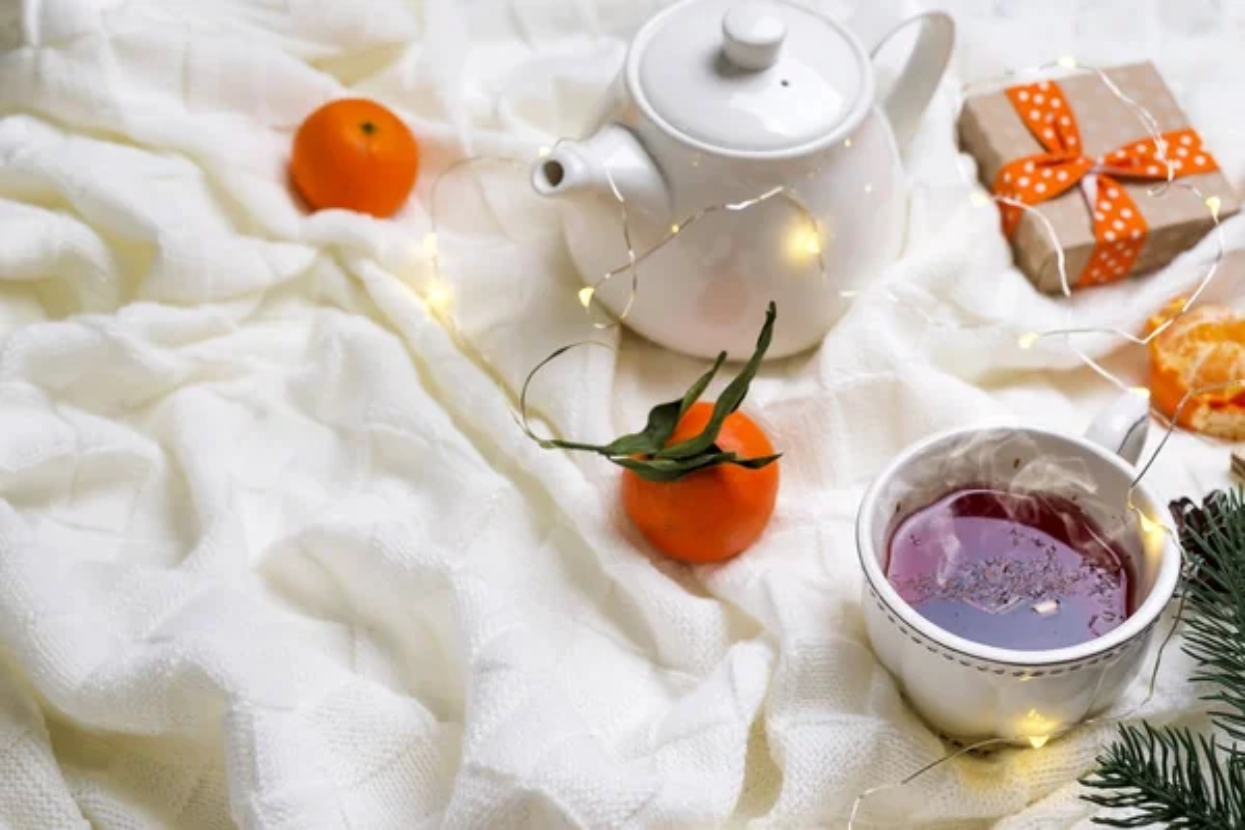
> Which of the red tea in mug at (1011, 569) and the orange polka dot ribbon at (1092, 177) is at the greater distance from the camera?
orange polka dot ribbon
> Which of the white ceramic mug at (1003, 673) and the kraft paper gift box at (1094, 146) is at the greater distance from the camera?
kraft paper gift box
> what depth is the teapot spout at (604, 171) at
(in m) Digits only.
0.863
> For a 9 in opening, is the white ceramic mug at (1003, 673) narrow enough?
Yes
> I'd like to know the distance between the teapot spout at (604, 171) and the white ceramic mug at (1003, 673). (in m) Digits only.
0.217
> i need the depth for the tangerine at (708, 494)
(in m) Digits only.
0.840
